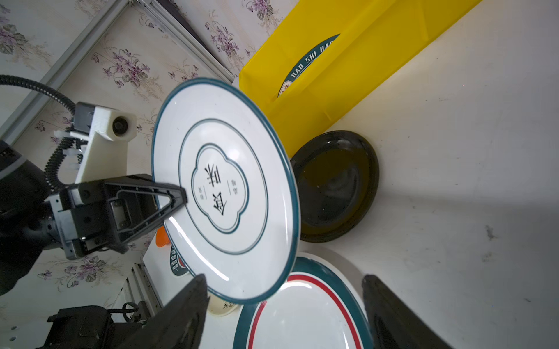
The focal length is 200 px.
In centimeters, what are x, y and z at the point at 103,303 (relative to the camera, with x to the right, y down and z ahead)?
(-55.3, 37.7, 60.3)

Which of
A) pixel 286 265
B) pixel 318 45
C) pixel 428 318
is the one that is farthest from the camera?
pixel 318 45

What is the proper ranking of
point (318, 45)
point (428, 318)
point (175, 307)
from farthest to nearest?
1. point (318, 45)
2. point (428, 318)
3. point (175, 307)

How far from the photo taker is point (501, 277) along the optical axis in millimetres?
139

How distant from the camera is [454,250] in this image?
0.161m

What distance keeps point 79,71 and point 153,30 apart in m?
0.256

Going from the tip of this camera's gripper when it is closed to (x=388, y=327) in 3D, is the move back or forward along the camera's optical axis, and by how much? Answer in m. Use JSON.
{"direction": "back", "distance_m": 0.021}

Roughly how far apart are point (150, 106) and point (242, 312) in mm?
701

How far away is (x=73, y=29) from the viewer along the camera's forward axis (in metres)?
0.544

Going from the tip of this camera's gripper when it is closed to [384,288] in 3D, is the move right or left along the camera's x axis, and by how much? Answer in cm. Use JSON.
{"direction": "right", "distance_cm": 4.4}

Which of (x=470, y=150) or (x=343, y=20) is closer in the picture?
(x=470, y=150)

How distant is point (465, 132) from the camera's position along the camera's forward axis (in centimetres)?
19.3

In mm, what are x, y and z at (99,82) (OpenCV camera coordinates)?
(-552, -254, 586)

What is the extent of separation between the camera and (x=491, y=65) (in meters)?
0.202

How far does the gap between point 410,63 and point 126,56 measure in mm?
795

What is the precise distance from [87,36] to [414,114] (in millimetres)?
826

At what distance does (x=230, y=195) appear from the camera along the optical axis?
16.5 centimetres

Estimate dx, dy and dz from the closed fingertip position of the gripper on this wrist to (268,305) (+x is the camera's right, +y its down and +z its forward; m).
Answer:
(-0.018, 0.109, 0.157)

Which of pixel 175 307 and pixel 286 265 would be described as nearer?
pixel 175 307

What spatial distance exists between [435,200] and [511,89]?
0.395ft

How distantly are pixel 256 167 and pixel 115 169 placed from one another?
0.192 meters

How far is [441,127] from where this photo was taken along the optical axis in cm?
20.9

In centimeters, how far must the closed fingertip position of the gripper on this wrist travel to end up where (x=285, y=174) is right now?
5.7

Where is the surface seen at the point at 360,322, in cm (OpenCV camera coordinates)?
(6.7, 12.2, 17.0)

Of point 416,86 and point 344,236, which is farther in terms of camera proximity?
point 416,86

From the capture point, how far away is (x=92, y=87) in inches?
22.72

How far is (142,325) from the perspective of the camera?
63 millimetres
